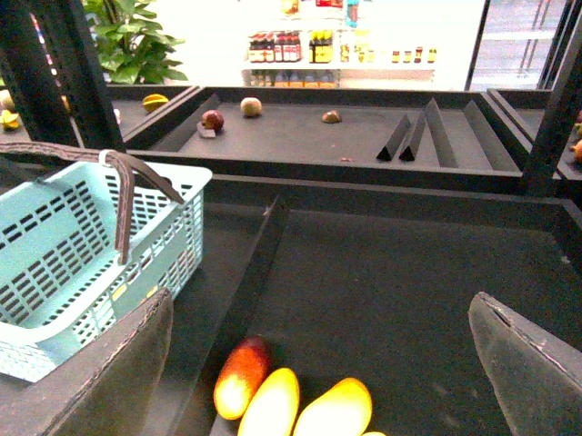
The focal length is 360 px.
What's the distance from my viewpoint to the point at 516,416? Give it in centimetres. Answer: Approx. 8.3 cm
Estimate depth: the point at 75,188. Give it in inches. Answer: Approx. 26.5 in
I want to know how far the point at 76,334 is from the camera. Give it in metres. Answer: Approx. 0.382 m
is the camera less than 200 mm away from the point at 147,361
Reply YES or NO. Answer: YES
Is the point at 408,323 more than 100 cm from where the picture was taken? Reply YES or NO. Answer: NO
